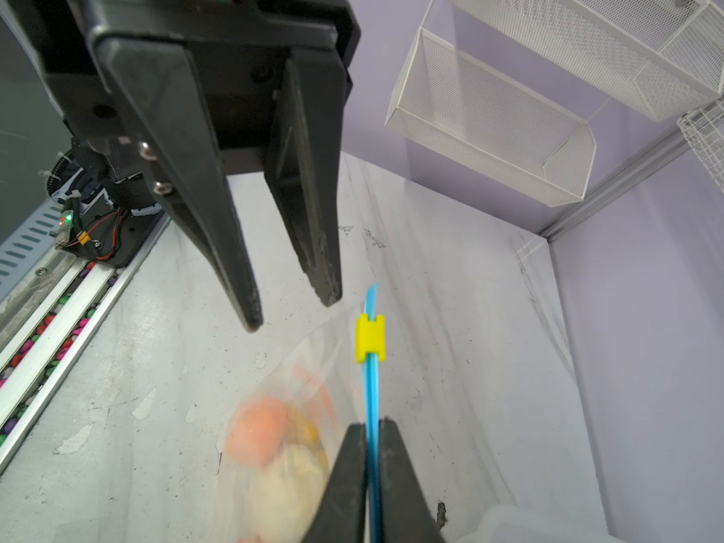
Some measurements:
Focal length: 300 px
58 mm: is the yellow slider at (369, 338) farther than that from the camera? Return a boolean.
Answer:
True
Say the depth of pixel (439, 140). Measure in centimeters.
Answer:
43.9 cm from the camera.
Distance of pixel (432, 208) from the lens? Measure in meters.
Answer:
Roughly 0.620 m.
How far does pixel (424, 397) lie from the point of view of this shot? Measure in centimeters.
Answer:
That's 43.5 cm.
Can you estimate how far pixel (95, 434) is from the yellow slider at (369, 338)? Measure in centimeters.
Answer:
It's about 36.1 cm.
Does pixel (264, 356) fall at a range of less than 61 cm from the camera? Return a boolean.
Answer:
True
